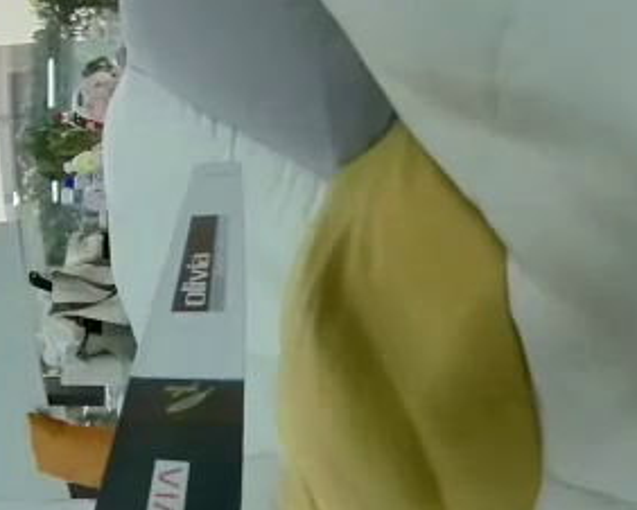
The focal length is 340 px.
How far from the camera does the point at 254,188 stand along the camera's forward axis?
353mm

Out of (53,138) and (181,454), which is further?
(53,138)

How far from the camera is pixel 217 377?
0.094 metres

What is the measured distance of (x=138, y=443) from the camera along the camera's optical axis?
72 mm

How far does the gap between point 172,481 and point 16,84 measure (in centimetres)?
138.9

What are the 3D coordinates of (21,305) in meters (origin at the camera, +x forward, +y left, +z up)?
(0.916, 1.048, -0.117)

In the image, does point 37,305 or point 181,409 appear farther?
point 37,305

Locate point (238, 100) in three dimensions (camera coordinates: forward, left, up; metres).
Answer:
(0.298, 0.061, 0.136)

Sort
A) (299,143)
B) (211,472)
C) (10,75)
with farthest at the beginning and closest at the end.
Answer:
1. (10,75)
2. (299,143)
3. (211,472)

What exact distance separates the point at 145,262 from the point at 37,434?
1.088m

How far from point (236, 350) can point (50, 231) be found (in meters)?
1.201

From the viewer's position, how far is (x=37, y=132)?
907 millimetres

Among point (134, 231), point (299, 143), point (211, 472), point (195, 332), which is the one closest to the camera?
point (211, 472)

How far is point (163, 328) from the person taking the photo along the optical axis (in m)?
0.102

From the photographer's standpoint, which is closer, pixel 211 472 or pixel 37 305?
pixel 211 472

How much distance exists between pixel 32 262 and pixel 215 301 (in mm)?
1229

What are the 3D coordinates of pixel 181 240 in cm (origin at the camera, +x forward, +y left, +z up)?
(13.7, 5.5, 0.8)

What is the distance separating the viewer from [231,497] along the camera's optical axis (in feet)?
0.224

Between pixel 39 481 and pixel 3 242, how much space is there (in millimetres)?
1173

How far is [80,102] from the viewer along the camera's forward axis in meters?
0.581

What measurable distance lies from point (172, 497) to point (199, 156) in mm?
347

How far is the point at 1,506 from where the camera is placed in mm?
905

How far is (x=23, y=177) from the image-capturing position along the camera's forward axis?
899mm
